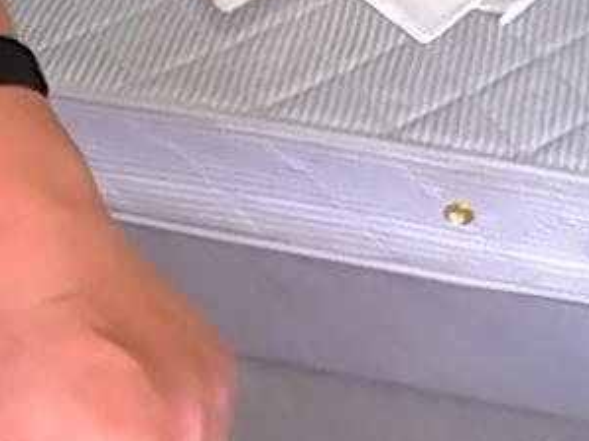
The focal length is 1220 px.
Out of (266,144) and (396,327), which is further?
(396,327)

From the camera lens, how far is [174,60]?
1.39 m

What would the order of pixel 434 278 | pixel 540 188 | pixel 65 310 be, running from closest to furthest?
pixel 65 310 → pixel 540 188 → pixel 434 278

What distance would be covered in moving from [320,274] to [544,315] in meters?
0.27

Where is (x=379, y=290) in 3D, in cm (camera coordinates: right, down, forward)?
(10.1, 8.3, 146.1)

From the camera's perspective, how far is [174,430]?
1.338 feet

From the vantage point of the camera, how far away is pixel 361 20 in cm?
141.5

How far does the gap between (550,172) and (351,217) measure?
0.24 metres

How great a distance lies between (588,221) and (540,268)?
92 millimetres

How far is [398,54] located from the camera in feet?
4.51

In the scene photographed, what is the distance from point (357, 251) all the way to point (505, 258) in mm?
170

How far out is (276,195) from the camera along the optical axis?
1.39m

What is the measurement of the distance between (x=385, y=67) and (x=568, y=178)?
0.803ft

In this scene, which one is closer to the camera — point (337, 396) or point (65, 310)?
point (65, 310)

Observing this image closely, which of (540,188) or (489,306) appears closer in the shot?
(540,188)

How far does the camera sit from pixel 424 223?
1369 mm

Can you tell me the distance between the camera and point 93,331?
0.41m

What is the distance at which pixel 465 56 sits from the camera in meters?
1.38

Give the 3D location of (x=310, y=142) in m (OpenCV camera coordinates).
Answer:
(0.017, -0.085, 1.325)

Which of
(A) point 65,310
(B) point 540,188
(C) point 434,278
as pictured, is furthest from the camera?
(C) point 434,278

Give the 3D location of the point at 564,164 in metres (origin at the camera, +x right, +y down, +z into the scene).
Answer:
(0.285, -0.059, 1.282)

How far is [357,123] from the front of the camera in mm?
1325

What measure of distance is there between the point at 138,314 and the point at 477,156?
90.8 cm
